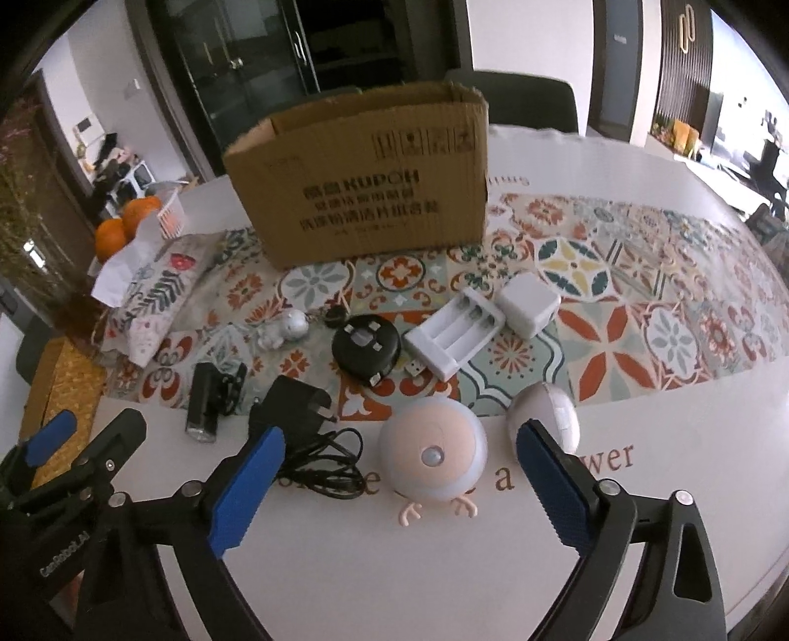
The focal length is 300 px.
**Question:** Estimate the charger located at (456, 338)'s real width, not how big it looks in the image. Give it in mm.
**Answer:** around 48 mm

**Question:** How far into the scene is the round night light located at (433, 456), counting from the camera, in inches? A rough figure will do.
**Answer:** around 7 in

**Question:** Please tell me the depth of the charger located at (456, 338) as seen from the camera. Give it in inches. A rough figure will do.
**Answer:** around 9 in

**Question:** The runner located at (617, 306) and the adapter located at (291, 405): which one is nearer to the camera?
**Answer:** the adapter

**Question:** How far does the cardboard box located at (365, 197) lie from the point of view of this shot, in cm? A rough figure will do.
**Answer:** around 25 cm

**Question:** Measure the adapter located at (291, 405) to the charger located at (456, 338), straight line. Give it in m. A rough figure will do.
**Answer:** around 0.14 m

